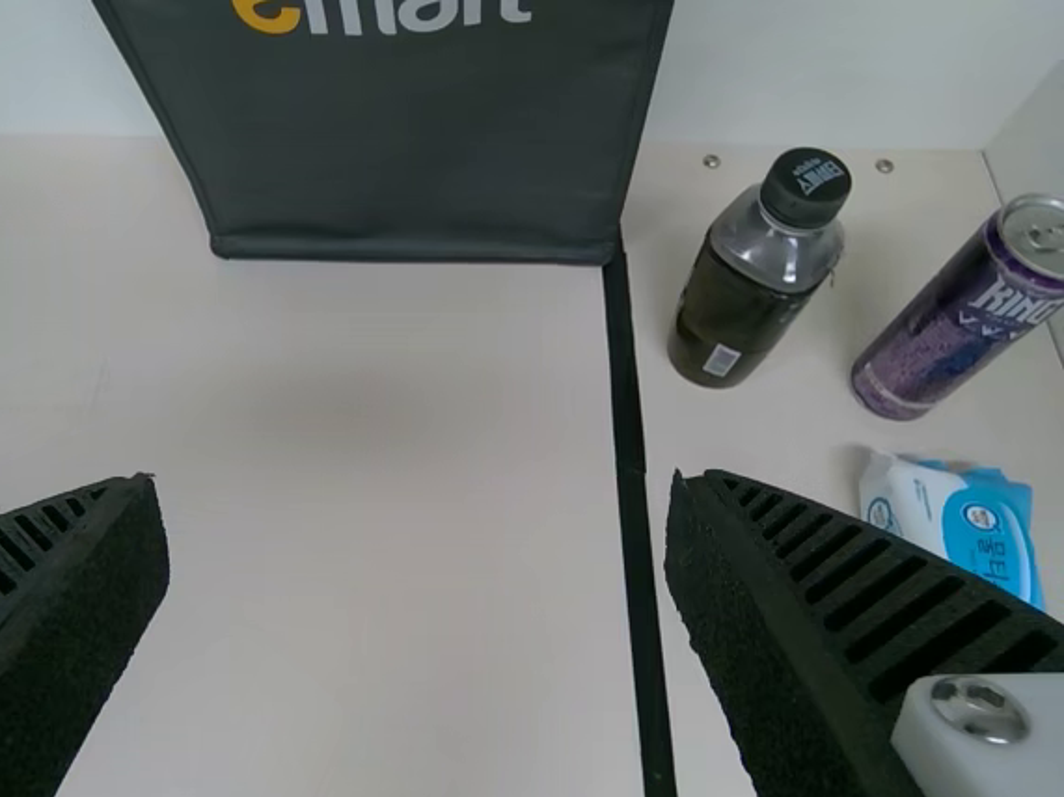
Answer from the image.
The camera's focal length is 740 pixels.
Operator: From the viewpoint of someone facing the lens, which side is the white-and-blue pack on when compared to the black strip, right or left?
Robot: left
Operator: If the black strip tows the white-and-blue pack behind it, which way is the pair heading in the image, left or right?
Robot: left
